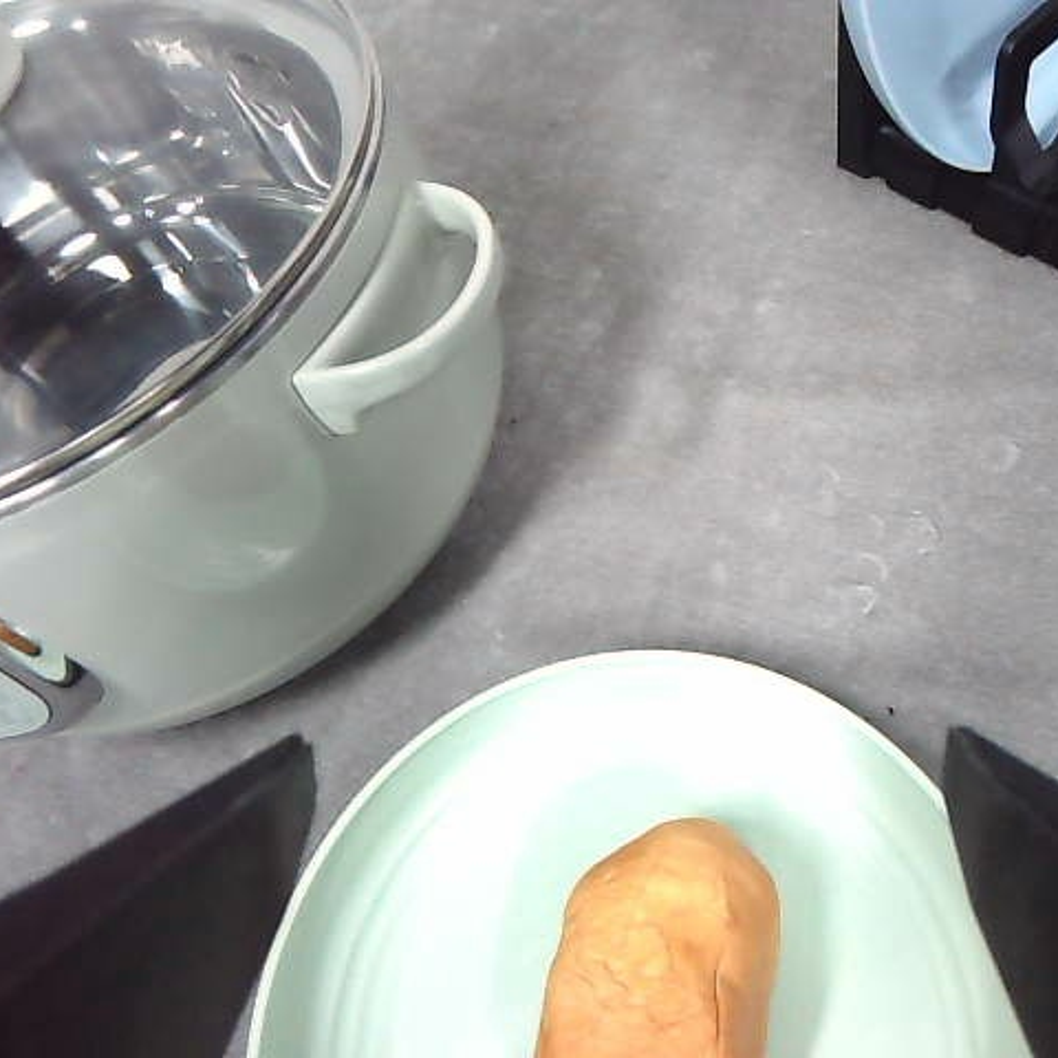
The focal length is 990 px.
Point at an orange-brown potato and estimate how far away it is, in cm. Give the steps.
Pixel: (657, 946)
Opposite edges: (560, 937), (779, 937)
Size in the image = 779 - 560 = 219 px
True size ≈ 5.4 cm
Depth = focal length × true size / size in the image = 990 × 5.4 / 219 = 24.4 cm
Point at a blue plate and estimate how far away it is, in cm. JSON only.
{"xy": [942, 80], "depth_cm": 36.9}
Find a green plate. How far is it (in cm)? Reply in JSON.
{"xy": [448, 849], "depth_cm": 29.8}
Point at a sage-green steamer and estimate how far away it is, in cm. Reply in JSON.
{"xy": [236, 488], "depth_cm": 25.3}
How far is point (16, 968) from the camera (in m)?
0.07
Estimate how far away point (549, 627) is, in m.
0.34
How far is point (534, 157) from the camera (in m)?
0.47
